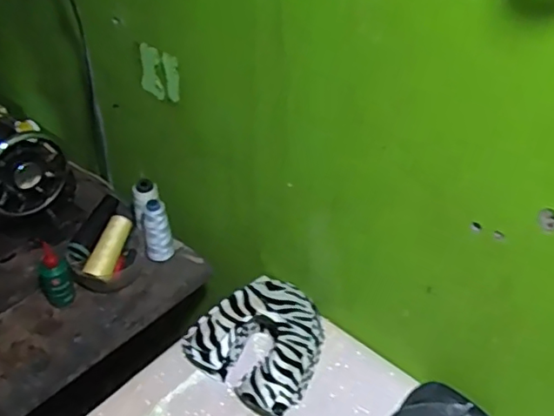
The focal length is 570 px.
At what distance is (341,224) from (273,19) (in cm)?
27.7

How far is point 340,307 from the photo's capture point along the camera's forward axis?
0.855 meters

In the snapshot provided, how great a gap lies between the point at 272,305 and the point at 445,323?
0.231 meters

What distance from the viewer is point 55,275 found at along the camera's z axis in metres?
0.859

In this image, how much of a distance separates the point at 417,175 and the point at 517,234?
118mm

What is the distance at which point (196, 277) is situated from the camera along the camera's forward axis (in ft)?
3.174

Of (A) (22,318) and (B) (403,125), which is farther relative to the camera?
(A) (22,318)

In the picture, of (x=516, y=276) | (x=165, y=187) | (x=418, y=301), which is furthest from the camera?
(x=165, y=187)

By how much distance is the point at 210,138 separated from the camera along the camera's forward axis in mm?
911

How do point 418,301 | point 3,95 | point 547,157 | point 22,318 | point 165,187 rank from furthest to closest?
point 3,95 > point 165,187 > point 22,318 > point 418,301 > point 547,157

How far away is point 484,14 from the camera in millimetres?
499

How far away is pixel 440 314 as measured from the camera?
733 millimetres

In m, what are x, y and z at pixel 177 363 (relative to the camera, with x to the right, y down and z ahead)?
(-0.140, 0.218, 0.800)

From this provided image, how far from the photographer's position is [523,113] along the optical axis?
518 mm

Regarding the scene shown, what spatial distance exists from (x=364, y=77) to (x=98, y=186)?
69.1 centimetres

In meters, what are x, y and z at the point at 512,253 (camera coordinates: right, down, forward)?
(0.240, 0.047, 0.596)

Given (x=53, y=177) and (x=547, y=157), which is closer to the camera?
(x=547, y=157)

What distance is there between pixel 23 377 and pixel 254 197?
16.55 inches

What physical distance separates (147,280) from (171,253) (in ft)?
0.216

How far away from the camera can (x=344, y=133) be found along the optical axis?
67.6cm

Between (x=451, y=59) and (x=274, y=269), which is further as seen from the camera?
(x=274, y=269)

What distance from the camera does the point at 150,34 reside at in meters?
0.874

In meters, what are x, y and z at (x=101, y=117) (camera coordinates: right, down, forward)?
(-0.333, -0.172, 1.071)
